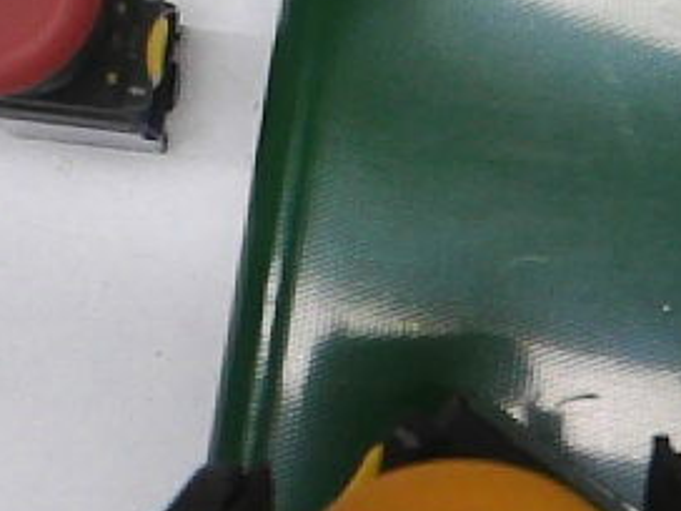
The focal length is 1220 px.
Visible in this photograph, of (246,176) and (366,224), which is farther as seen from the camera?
(246,176)

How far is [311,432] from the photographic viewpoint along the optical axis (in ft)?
0.643

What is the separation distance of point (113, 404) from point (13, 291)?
0.107 feet

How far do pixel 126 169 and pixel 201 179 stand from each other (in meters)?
0.016

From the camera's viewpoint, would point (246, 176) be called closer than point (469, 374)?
No

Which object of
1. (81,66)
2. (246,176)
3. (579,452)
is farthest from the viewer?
(246,176)

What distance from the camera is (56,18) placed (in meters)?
0.200

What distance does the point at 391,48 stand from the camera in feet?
0.657

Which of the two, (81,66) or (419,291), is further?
(81,66)

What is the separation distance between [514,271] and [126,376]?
10.7cm

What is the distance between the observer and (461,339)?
195 millimetres

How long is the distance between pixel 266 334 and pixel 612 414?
0.057 m

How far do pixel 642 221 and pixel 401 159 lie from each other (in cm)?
4.0

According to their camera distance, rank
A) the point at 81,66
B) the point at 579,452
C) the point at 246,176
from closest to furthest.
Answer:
the point at 579,452 < the point at 81,66 < the point at 246,176

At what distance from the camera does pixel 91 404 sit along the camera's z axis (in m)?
0.269

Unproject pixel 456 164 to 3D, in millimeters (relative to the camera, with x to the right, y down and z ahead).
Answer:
(19, -15, 198)

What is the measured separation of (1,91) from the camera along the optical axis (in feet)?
0.665

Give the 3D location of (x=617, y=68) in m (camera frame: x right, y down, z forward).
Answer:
(0.045, -0.030, 0.197)

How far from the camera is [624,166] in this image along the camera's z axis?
19.6 centimetres

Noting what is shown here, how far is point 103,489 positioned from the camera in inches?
10.52

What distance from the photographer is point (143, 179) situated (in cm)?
27.4

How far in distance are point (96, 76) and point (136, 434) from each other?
3.09 inches

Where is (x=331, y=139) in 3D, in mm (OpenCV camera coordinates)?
(-1, -19, 200)
